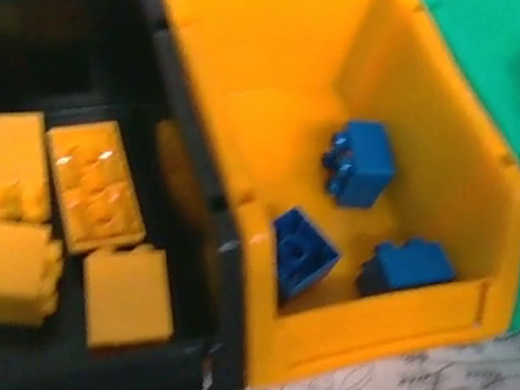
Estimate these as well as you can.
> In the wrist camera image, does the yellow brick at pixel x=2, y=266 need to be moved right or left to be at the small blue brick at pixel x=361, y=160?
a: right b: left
a
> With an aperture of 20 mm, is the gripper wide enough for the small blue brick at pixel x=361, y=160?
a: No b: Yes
a
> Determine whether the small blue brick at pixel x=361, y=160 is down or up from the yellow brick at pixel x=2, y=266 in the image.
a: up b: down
a
